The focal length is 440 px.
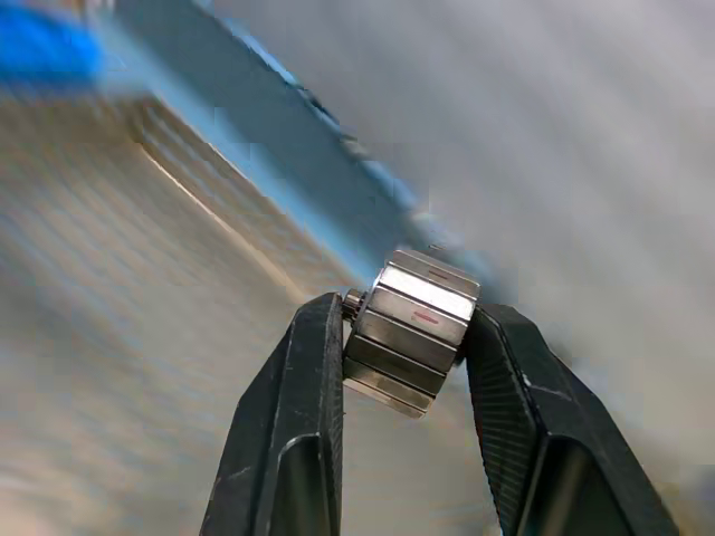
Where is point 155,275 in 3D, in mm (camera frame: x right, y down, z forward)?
(-113, 3, 248)

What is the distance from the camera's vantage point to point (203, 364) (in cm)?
22.5

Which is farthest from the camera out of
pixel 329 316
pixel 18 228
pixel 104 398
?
pixel 18 228

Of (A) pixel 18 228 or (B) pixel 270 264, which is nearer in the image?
(A) pixel 18 228

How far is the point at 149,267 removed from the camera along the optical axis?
0.250m

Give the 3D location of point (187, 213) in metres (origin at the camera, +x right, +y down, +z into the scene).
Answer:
(-0.117, -0.040, 0.305)

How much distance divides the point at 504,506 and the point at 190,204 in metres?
0.294

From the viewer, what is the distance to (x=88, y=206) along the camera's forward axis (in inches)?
9.92

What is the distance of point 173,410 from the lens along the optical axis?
19.7 centimetres

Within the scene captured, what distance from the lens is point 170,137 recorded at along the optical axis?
315mm

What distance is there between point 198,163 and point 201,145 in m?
0.014

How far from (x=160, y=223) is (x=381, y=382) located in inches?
9.21

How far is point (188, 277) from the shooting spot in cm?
26.4

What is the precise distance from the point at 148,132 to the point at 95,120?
0.047 m

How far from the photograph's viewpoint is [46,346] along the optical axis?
0.597ft

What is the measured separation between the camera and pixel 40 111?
243 mm

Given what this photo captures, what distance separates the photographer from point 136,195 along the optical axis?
0.934 ft

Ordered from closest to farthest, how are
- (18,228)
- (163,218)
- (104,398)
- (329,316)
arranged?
(329,316), (104,398), (18,228), (163,218)

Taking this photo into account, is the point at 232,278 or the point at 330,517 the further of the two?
the point at 232,278

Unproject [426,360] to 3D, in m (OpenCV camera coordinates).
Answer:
(0.015, 0.019, 0.091)

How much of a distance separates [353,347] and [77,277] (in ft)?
0.599

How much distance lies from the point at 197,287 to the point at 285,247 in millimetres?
75

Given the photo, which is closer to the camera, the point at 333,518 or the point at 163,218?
the point at 333,518
